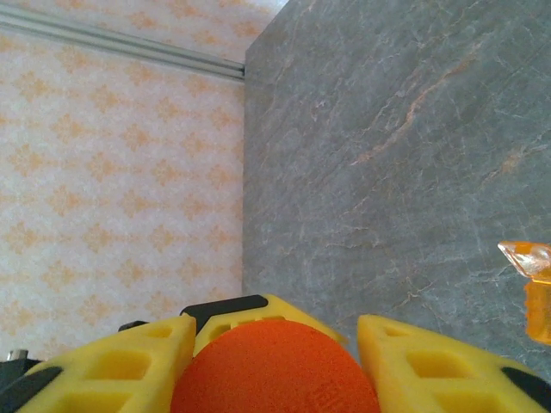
Operator: Under 0.7 metres from the camera, pixel <453, 124>? Reply YES or NO.
Robot: YES
Operator: Under 0.5 metres from the camera, pixel <458, 81>? Reply YES or NO.
Robot: YES
Operator: Under 0.3 metres from the camera, pixel <368, 138>? Reply YES or NO.
Robot: NO
Operator: Under 0.4 metres from the camera, pixel <287, 260>? Reply YES or NO.
Robot: NO
Operator: Under 0.44 metres from the camera, pixel <153, 188>? Reply YES or NO.
Robot: NO
Operator: Under 0.15 metres from the camera, pixel <437, 215>? Reply YES or NO.
Robot: NO
Operator: Give me the range from the camera to pixel <176, 30>. In m, please. Roughly is fine. Number only.
Robot: 0.68
Operator: Distance of pixel <176, 30> relative to pixel <437, 215> in m? Roughly is fine. Number only.
Robot: 0.63
